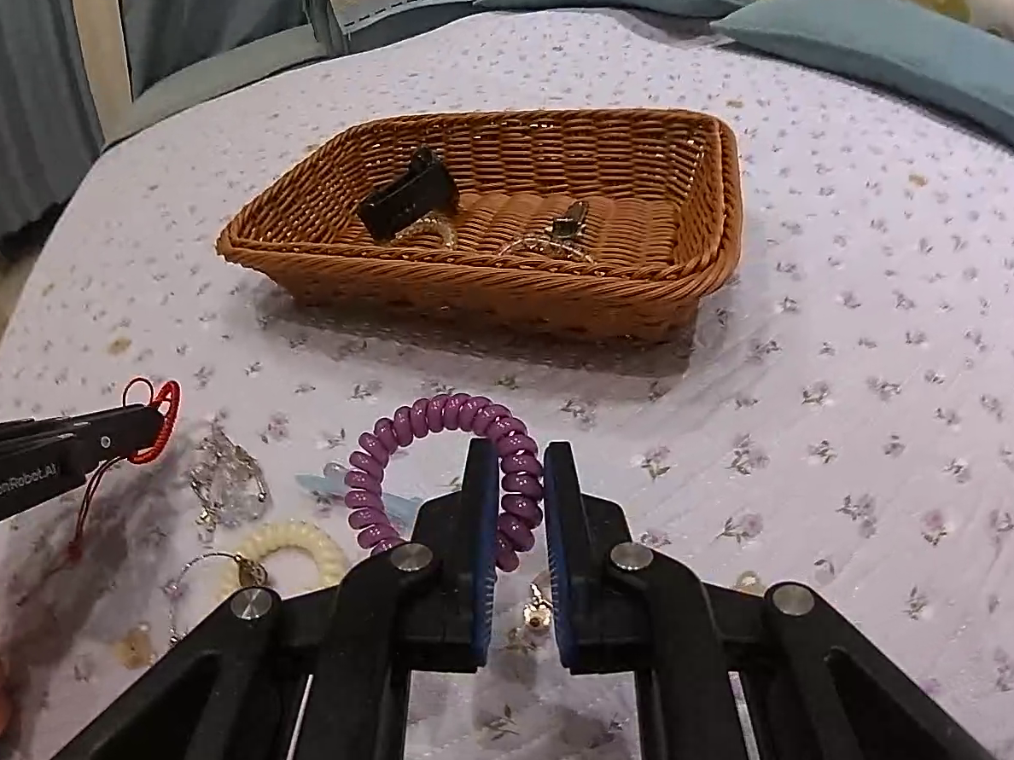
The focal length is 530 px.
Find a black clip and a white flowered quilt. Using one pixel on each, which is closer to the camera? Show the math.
Black clip: at (426, 190), depth: about 30.0 cm
White flowered quilt: at (933, 406), depth: about 18.4 cm
Compare the depths: 18.4 < 30.0
Answer: white flowered quilt
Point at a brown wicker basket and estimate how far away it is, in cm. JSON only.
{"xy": [658, 175], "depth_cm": 33.1}
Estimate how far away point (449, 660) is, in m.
0.064
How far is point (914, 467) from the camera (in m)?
0.164
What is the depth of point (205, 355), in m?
0.271
